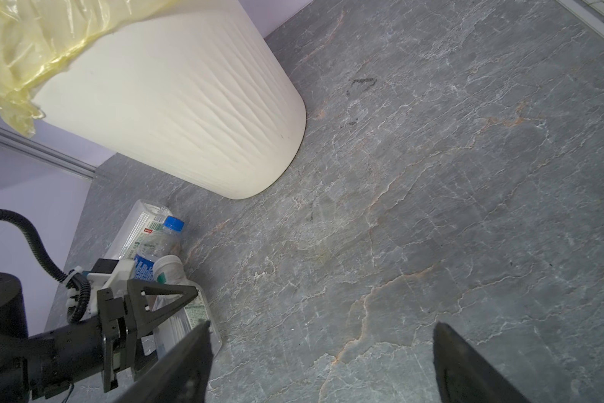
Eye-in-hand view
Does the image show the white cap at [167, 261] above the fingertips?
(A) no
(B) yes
B

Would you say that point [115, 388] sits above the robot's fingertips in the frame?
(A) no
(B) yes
A

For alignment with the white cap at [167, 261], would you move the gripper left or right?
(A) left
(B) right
A

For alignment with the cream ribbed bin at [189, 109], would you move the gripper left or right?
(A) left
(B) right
A

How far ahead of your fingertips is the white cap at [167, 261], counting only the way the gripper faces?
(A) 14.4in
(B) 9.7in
B

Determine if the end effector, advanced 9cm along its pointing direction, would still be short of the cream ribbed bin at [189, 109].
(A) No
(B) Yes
B

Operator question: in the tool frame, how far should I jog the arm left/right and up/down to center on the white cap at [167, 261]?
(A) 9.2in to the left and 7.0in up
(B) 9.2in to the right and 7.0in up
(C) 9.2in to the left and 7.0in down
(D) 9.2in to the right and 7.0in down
C

